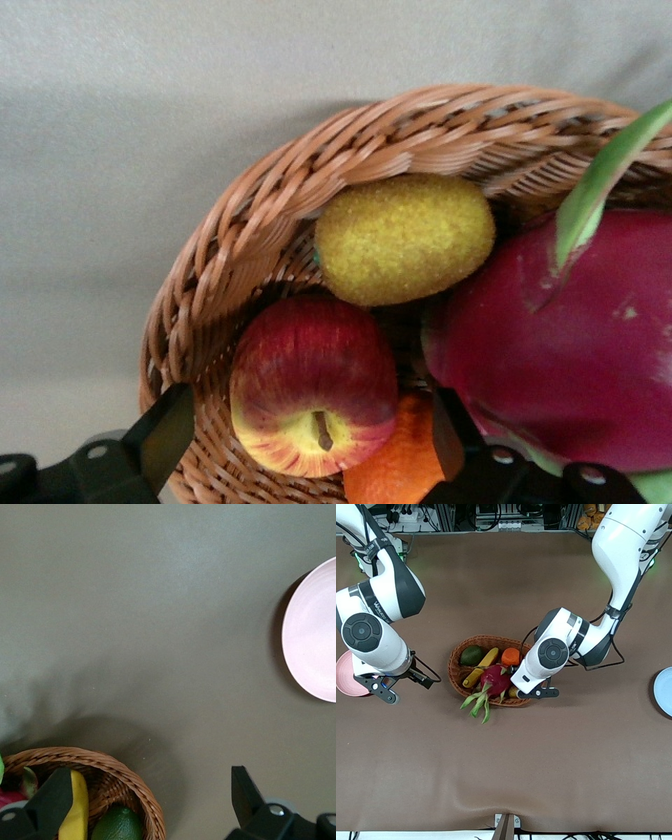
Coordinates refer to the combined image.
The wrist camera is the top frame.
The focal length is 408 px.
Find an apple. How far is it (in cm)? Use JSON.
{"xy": [312, 385], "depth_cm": 14.4}
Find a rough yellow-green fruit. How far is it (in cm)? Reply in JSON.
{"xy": [403, 239], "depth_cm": 13.4}
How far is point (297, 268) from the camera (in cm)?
19.1
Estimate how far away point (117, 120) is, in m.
0.176
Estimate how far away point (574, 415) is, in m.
0.118
